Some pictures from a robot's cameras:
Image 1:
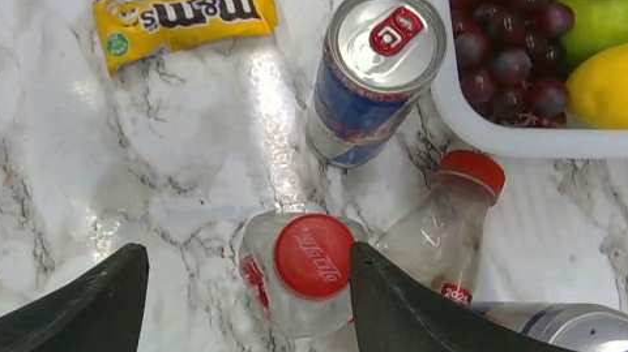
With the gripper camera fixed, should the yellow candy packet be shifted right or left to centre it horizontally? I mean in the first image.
right
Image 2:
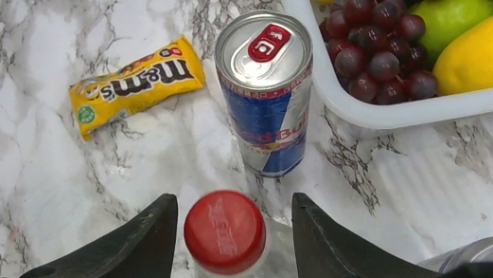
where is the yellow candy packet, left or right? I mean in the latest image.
left
